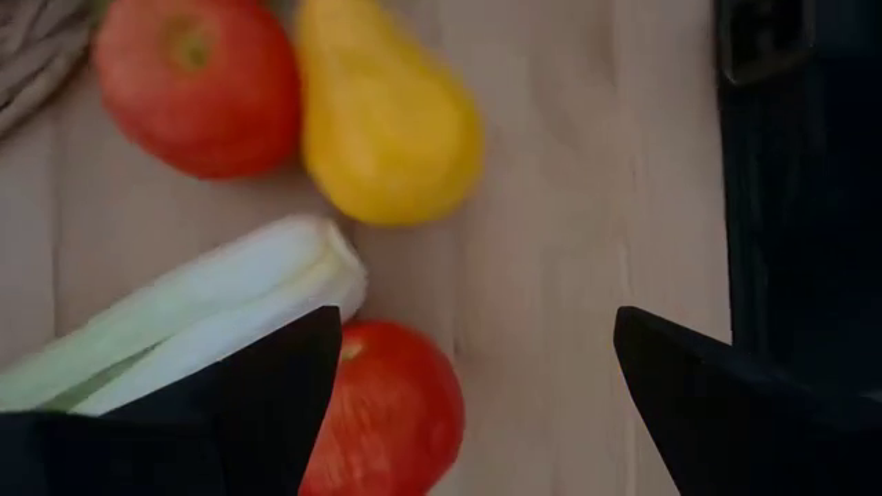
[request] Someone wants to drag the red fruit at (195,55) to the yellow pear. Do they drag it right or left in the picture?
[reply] right
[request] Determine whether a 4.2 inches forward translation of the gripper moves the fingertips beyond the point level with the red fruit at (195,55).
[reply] yes
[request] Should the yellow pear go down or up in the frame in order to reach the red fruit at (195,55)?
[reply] up
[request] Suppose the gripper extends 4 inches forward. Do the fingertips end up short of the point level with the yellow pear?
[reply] no
